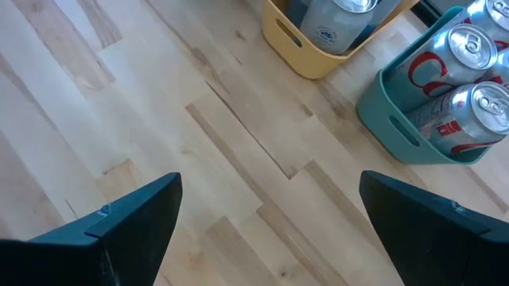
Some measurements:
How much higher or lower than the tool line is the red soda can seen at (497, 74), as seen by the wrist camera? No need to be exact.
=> 28 mm up
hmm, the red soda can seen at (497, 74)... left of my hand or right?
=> right
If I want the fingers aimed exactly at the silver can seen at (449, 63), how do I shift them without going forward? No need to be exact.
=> 189 mm right, then 39 mm up
